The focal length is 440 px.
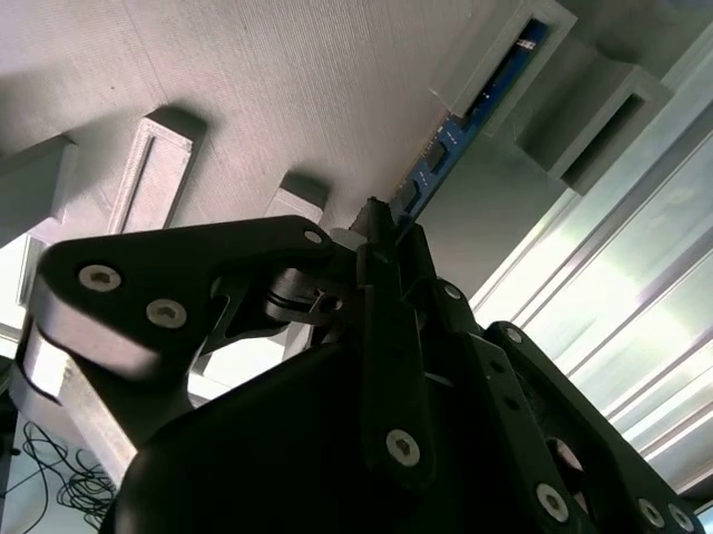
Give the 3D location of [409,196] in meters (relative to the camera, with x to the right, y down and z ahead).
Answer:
(0.017, -0.021, 0.139)

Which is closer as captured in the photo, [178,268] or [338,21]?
[178,268]

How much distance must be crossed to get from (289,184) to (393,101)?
1.76 inches

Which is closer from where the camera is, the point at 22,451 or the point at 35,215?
the point at 35,215

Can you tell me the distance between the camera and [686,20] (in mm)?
130

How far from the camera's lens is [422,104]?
5.64 inches

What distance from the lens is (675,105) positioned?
146mm

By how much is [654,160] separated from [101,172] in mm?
199

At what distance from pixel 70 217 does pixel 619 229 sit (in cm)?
21.2

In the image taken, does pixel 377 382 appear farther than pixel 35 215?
No

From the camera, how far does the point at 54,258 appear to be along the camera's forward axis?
74mm

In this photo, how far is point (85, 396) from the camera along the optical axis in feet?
0.223

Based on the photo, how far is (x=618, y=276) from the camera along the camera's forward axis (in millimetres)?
183

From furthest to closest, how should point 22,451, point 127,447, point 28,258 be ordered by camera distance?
point 22,451
point 28,258
point 127,447

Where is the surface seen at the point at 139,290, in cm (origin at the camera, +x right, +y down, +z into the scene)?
(-3.7, 0.5, 7.6)

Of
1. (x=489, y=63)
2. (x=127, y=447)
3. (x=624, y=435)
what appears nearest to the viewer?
(x=127, y=447)

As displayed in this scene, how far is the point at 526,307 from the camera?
0.192m

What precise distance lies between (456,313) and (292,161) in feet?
0.256

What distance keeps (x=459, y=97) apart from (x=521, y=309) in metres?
0.107

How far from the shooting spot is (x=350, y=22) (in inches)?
5.16

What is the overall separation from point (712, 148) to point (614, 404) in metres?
0.132

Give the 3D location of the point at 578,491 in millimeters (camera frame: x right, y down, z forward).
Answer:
(44, 45, 85)

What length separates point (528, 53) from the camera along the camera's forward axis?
0.111 metres
